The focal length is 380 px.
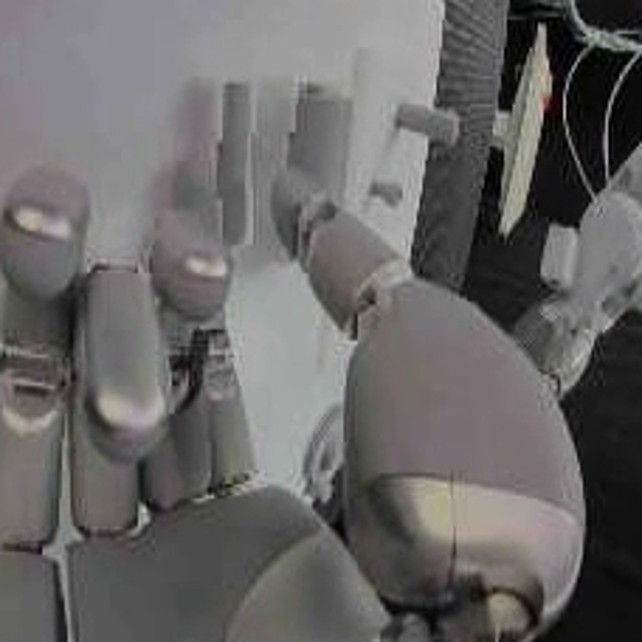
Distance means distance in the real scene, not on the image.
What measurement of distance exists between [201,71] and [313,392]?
0.21m

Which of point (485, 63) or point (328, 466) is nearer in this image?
point (328, 466)

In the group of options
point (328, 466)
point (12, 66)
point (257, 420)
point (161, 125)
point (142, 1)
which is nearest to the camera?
point (12, 66)

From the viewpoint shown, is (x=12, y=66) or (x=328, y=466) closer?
(x=12, y=66)

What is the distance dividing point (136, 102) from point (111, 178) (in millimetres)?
22

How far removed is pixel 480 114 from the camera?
0.51 m

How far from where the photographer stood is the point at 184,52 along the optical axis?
0.360 ft

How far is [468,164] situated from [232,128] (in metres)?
0.49

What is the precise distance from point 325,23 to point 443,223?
1.163 ft

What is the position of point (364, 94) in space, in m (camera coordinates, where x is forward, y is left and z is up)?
(0.206, -0.028, 0.105)

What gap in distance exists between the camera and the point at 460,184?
504 mm

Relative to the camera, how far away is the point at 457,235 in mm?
580

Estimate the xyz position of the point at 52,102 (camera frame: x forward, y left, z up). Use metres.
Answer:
(0.080, 0.074, 0.048)

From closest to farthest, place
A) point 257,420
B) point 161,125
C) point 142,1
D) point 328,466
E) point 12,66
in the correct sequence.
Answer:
1. point 12,66
2. point 142,1
3. point 161,125
4. point 257,420
5. point 328,466

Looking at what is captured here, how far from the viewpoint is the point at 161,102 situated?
0.11 metres

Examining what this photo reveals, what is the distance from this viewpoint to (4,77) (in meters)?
0.07

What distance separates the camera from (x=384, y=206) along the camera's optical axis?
0.926 feet

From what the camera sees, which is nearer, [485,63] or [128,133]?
[128,133]

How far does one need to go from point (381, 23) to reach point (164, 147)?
0.540 ft

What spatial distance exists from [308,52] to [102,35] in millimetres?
102

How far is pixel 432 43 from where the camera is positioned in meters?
0.28

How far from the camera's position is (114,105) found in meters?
0.10

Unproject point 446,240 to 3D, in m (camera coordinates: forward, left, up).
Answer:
(0.523, -0.180, 0.088)
